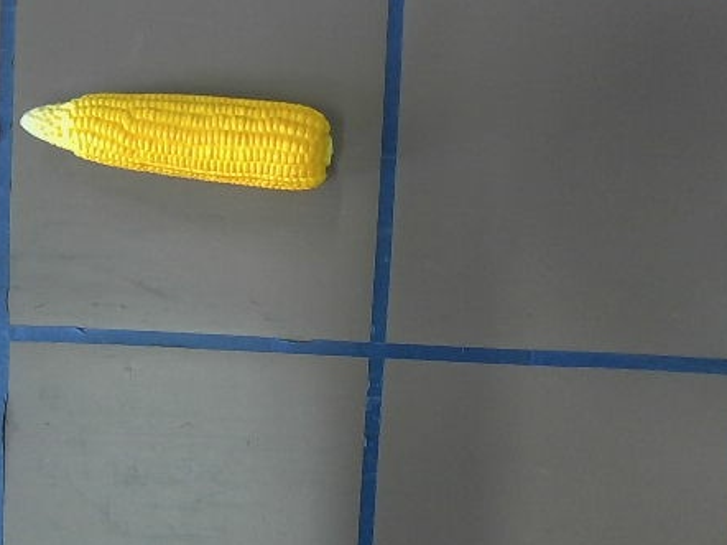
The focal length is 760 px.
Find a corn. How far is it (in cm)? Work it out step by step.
Pixel: (183, 140)
Edge pixels: (24, 115), (333, 152)
Size in pixels = √((333 − 24)² + (152 − 115)²) = 311 px
Physical size ≈ 18.3 cm
Depth = focal length × physical size ÷ size in pixels = 760 × 18.3 ÷ 311 = 44.7 cm
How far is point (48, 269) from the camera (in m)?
0.483
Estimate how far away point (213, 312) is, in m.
0.484
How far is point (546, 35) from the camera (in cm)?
46.7
